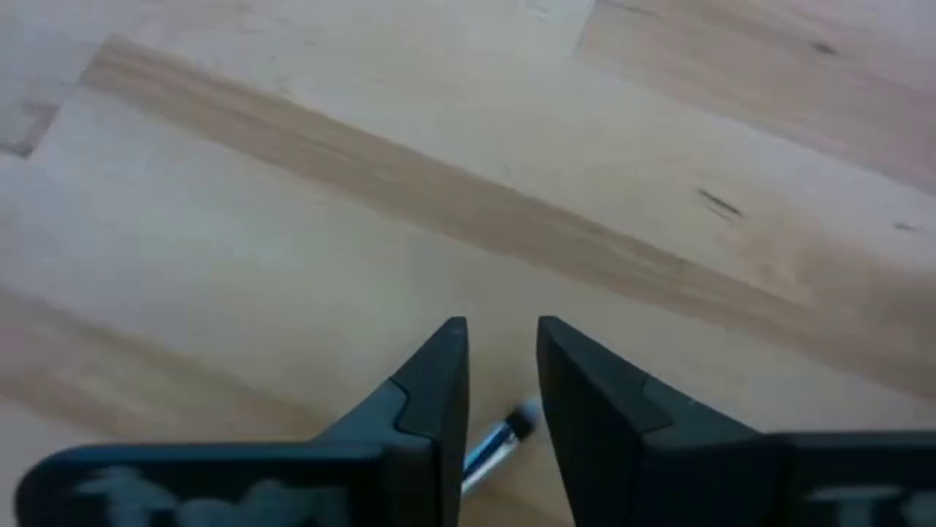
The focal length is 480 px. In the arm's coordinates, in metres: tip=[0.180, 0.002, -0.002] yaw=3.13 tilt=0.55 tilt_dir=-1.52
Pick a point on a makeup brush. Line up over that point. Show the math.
Makeup brush: pixel (495, 441)
Where the gripper would land: (508, 341)
Offset right in the image ≈ -0.004 m
Offset up in the image ≈ -0.024 m
Image right, in the arm's axes = (cos(yaw), sin(yaw)) = (cos(3.13), sin(3.13)) = (-1.000, 0.012)
Image up, in the arm's axes = (-sin(yaw), cos(yaw)) = (-0.012, -1.000)
Move = offset right × image right + offset up × image up = -0.004 × (-1.000, 0.012) + (-0.024) × (-0.012, -1.000) = (0.004, 0.024) m
Goal = tip + move = (0.180, 0.002) + (0.004, 0.024) = (0.184, 0.026) m
Distance to move = √(0.004² + 0.024²) = 0.024 m
Lined up to begin with (within 0.02 m)? 0.024 ≥ 0.02, so no
